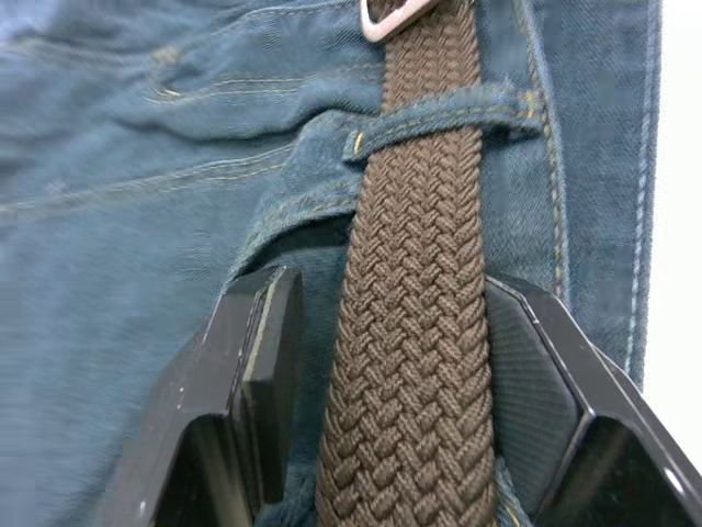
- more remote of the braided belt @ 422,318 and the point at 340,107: the point at 340,107
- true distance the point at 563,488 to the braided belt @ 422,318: 34 millimetres
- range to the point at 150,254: 136 millimetres
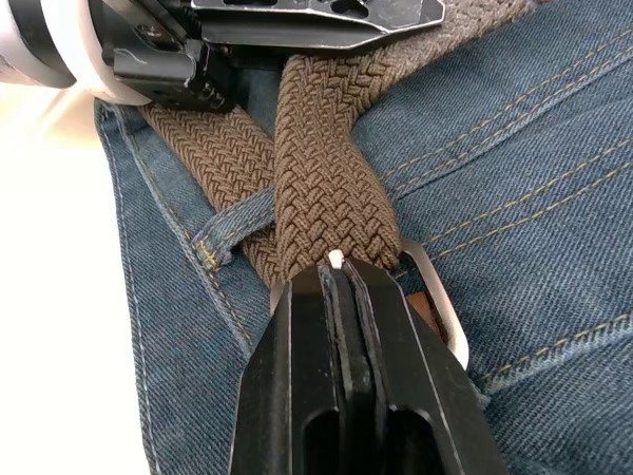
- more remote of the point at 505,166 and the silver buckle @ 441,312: the point at 505,166
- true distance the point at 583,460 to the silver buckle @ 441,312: 37 millimetres
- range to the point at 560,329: 90 millimetres
